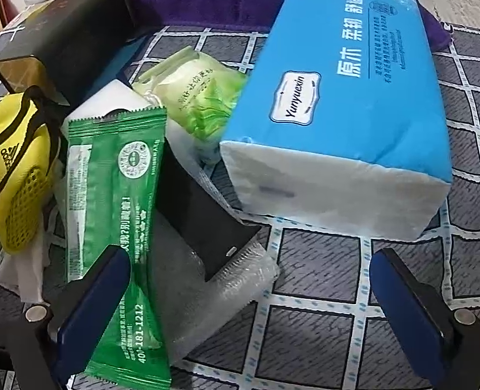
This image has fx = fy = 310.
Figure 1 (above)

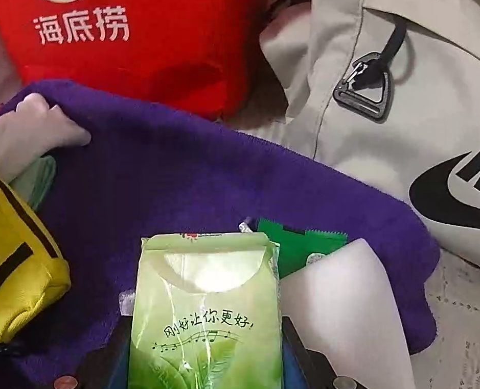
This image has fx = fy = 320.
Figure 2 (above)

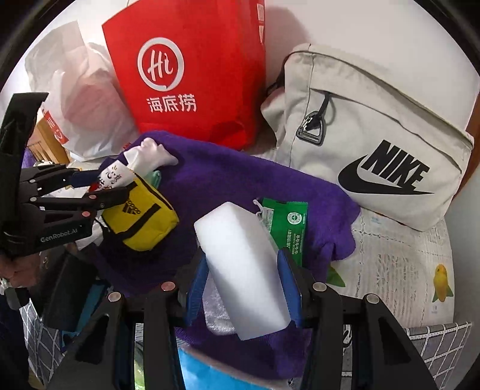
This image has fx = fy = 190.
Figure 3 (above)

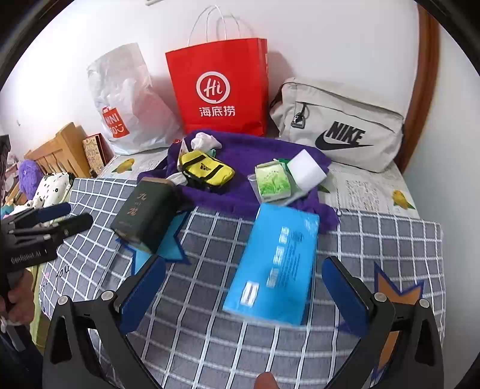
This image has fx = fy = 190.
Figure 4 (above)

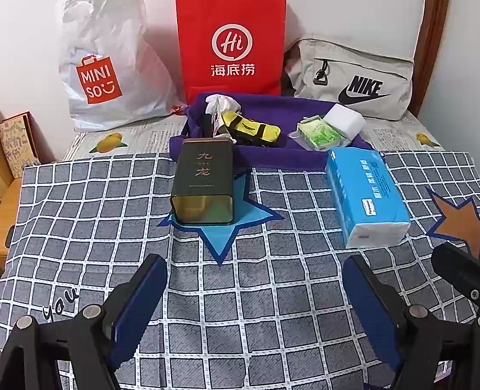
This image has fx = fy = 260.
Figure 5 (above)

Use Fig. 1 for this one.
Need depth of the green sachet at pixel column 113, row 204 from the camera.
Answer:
12.7 centimetres
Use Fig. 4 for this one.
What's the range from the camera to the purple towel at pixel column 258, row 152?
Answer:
43.0 centimetres
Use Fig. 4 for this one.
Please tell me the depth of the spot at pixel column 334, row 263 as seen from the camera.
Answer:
9.2 centimetres
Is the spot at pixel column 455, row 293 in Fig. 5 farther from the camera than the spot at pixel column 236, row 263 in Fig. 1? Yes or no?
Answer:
yes
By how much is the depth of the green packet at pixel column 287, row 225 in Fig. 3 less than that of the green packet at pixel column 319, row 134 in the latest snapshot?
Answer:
25.3 centimetres
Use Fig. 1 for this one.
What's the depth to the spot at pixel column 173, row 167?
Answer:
13.7 centimetres
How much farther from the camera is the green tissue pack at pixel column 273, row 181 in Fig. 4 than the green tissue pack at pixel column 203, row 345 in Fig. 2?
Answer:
22.9 centimetres
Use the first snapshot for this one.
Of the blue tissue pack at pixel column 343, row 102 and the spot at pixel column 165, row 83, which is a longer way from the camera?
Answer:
the spot at pixel column 165, row 83
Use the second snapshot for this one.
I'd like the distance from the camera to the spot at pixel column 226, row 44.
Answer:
19.1 centimetres
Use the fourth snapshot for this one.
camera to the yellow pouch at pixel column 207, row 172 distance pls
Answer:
34.9 centimetres
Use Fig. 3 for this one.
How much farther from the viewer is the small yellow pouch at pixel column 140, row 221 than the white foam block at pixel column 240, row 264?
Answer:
6.6 centimetres
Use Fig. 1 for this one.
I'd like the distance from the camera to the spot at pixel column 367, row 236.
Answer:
13.7 centimetres
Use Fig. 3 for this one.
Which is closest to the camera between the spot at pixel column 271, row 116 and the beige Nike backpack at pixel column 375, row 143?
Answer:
the beige Nike backpack at pixel column 375, row 143
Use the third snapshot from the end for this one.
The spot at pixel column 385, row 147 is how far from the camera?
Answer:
15.1 centimetres
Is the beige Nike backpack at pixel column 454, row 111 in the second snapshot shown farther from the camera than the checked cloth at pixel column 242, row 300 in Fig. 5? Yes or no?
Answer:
no
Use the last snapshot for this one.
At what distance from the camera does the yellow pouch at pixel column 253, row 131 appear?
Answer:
45.5 centimetres
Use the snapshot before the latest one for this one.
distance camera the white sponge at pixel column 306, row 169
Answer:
30.4 centimetres
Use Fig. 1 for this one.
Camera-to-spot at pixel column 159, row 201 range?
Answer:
13.4 centimetres
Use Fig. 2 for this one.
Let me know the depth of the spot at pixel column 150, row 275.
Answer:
10.5 centimetres
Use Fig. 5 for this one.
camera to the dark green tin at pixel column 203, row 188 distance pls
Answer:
32.3 centimetres
